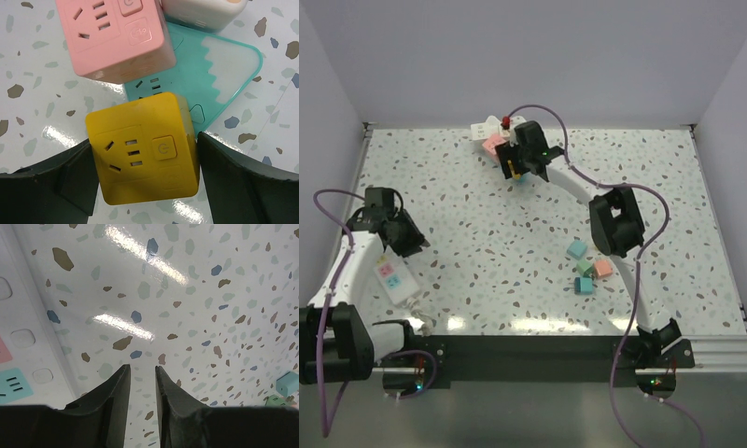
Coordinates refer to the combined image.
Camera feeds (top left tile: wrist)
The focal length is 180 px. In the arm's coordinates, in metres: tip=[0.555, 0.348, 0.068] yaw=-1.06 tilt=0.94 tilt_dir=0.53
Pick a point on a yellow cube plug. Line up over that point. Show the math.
Yellow cube plug: pixel (145, 154)
Where the gripper would land: (151, 136)
Offset right in the picture ≈ -0.002 m
Offset up in the picture ≈ -0.007 m
Picture right, in the arm's axes = (cos(yaw), sin(yaw)) = (cos(-1.06), sin(-1.06)) = (0.489, -0.872)
Picture up, in the arm's axes = (-sin(yaw), cos(yaw)) = (0.872, 0.489)
Move = offset right × picture right + offset up × picture up = -0.002 × (0.489, -0.872) + (-0.007) × (0.872, 0.489) = (-0.007, -0.002) m
New position = tip + move = (0.555, 0.348) + (-0.007, -0.002) = (0.548, 0.346) m
Distance to move = √((-0.007)² + (-0.002)²) = 0.007 m
Lined up before moving (within 0.02 m)? 0.007 < 0.02, so yes
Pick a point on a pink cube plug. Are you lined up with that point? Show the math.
Pink cube plug: pixel (112, 32)
Where the gripper would land: (151, 136)
Offset right in the picture ≈ -0.019 m
Offset up in the picture ≈ 0.061 m
Picture right, in the arm's axes = (cos(yaw), sin(yaw)) = (cos(-1.06), sin(-1.06)) = (0.489, -0.872)
Picture up, in the arm's axes = (-sin(yaw), cos(yaw)) = (0.872, 0.489)
Move = offset right × picture right + offset up × picture up = -0.019 × (0.489, -0.872) + 0.061 × (0.872, 0.489) = (0.044, 0.046) m
New position = tip + move = (0.555, 0.348) + (0.044, 0.046) = (0.599, 0.394) m
Distance to move = √(0.044² + 0.046²) = 0.064 m
Lined up (within 0.02 m)? 0.064 ≥ 0.02, so no
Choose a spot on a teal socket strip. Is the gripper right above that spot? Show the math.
Teal socket strip: pixel (219, 79)
Where the gripper would land: (151, 136)
Offset right in the picture ≈ 0.055 m
Offset up in the picture ≈ 0.046 m
Picture right, in the arm's axes = (cos(yaw), sin(yaw)) = (cos(-1.06), sin(-1.06)) = (0.489, -0.872)
Picture up, in the arm's axes = (-sin(yaw), cos(yaw)) = (0.872, 0.489)
Move = offset right × picture right + offset up × picture up = 0.055 × (0.489, -0.872) + 0.046 × (0.872, 0.489) = (0.067, -0.025) m
New position = tip + move = (0.555, 0.348) + (0.067, -0.025) = (0.622, 0.323) m
Distance to move = √(0.067² + (-0.025)²) = 0.072 m
Lined up (within 0.02 m)? 0.072 ≥ 0.02, so no
